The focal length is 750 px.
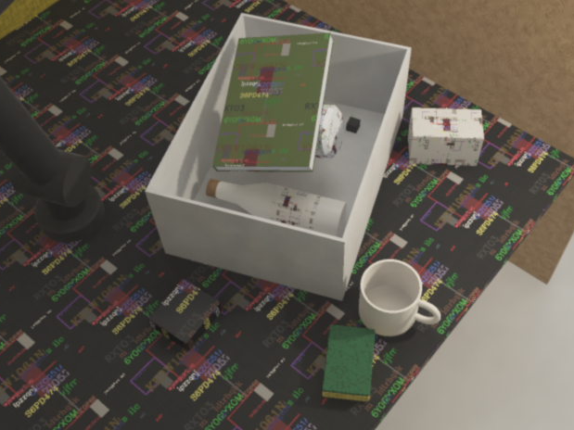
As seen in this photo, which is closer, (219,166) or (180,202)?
(180,202)

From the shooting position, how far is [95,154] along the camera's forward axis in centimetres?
135.6

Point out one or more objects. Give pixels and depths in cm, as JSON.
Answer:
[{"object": "bottle", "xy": [284, 205], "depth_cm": 120.4}, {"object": "sponge", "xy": [349, 362], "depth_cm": 108.1}, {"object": "mug", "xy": [393, 295], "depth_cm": 116.5}, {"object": "box", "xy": [185, 314], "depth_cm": 113.3}]

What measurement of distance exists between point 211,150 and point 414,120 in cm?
35.3

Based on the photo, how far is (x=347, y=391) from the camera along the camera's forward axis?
1.057 m

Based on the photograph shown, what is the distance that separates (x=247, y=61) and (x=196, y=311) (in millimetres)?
409

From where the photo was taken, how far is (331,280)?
44.34 inches

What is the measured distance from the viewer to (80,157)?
45.80 inches

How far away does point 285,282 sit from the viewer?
1.179m

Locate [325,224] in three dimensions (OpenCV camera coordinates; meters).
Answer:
(0.061, 0.016, 1.193)

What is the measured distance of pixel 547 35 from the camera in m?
1.450

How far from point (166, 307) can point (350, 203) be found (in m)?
0.355

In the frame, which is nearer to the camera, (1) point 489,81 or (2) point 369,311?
(2) point 369,311

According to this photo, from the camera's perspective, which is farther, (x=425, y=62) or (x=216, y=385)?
(x=425, y=62)

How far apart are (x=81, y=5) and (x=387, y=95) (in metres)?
0.696

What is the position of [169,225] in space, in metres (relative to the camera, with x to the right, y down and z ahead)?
(-0.179, 0.016, 1.152)

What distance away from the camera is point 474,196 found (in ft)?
4.168

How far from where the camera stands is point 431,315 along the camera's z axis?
1147 mm
